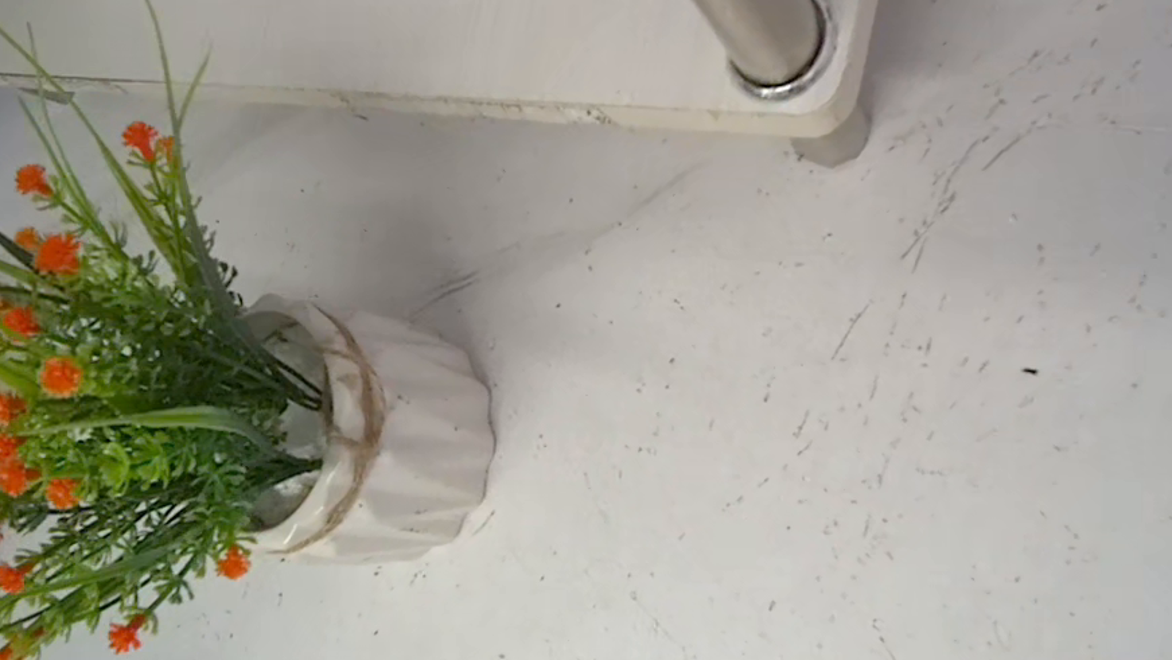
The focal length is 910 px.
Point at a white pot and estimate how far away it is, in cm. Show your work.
Position in the image: (407, 406)
Endpoints: (372, 561), (377, 315)
Size in pixels = √((377 - 372)² + (561 - 315)²) = 246 px
True size ≈ 8.4 cm
Depth = focal length × true size / size in pixels = 910 × 8.4 / 246 = 31.1 cm
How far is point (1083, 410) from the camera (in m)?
0.268
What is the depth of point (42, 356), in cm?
22.3
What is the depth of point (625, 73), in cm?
27.8
